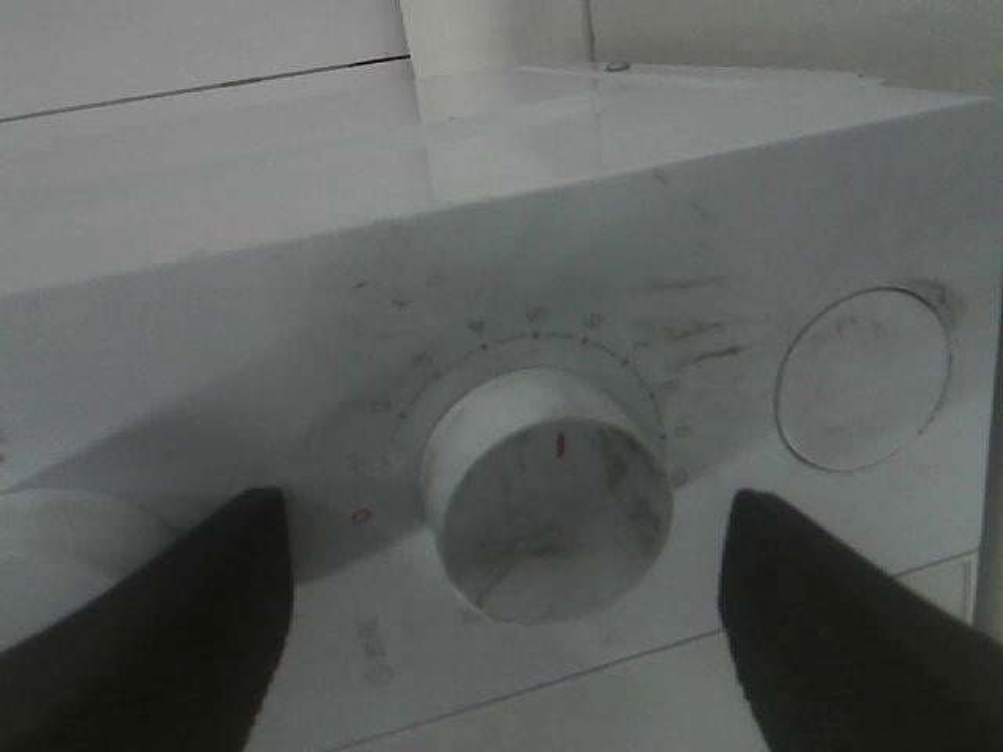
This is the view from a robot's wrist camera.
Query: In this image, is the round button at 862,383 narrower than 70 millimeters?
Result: yes
